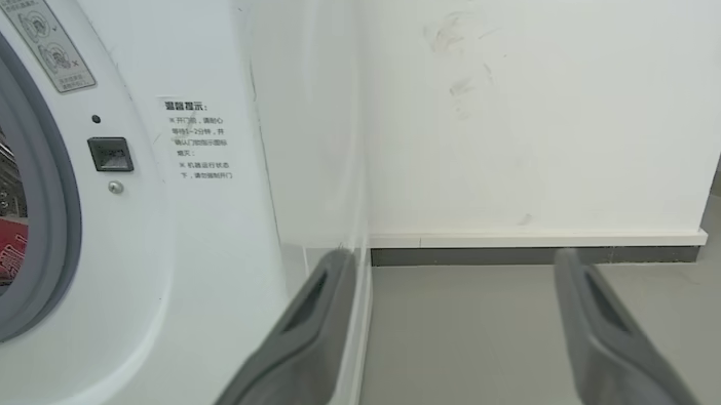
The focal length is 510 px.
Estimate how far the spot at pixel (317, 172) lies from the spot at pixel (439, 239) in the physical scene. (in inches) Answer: 23.6 inches.
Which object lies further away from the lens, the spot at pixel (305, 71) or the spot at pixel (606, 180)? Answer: The spot at pixel (606, 180).
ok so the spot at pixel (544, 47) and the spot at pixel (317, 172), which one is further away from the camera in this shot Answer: The spot at pixel (544, 47).
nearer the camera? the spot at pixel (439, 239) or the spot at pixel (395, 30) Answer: The spot at pixel (395, 30).
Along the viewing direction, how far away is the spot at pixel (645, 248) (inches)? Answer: 38.4 inches.
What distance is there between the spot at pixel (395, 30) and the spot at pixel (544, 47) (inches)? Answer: 10.1 inches.
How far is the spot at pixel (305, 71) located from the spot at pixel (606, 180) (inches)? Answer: 28.5 inches.
